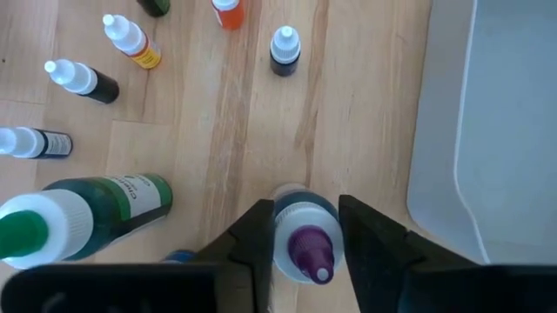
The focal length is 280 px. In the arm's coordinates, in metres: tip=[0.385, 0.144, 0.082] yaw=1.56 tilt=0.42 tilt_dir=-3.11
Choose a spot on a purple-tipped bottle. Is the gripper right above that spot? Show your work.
Purple-tipped bottle: pixel (306, 248)
Where the gripper would land: (307, 206)
Error right in the picture ≈ -0.002 m
Error up in the picture ≈ -0.011 m
Picture right, in the arm's axes = (cos(yaw), sin(yaw)) = (cos(1.56), sin(1.56)) = (0.011, 1.000)
Picture up, in the arm's axes = (-sin(yaw), cos(yaw)) = (-1.000, 0.011)
Move = error right * picture right + error up * picture up = -0.002 * (0.011, 1.000) + (-0.011) * (-1.000, 0.011) = (0.011, -0.002) m
Goal = tip + move = (0.385, 0.144) + (0.011, -0.002) = (0.396, 0.142) m
Length of the move = sqrt(0.011^2 + (-0.002)^2) = 0.011 m
Lined up (within 0.02 m)? 0.011 < 0.02, so yes
